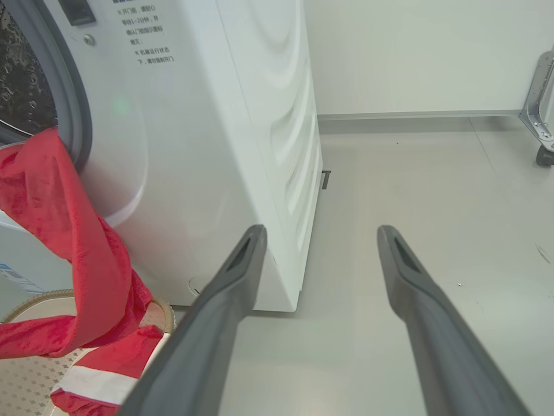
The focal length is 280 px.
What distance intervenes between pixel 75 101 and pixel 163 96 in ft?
0.352

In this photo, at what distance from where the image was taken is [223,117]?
25.1 cm

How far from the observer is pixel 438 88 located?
762 mm

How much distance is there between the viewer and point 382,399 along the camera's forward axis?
0.361m

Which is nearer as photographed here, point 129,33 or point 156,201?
point 129,33

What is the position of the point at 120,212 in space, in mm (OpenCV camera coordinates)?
(-197, 6, 374)

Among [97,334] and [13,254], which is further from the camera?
[13,254]

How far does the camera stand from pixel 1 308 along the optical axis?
25.08 inches

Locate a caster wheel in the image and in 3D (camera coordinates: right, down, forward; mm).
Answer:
(543,156), at (666, -134, 636)

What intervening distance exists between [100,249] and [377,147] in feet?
2.601

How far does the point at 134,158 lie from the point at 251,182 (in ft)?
0.402

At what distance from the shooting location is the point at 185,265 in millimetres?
416

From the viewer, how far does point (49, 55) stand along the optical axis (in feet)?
0.849

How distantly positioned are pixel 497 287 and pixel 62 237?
67.4 cm

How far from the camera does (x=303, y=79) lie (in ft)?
1.881

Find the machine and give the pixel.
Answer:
(230,115)

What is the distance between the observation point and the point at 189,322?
0.231 feet

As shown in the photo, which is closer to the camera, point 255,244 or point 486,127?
point 255,244

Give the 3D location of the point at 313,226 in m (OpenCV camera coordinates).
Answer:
(0.082, 0.042, 0.660)
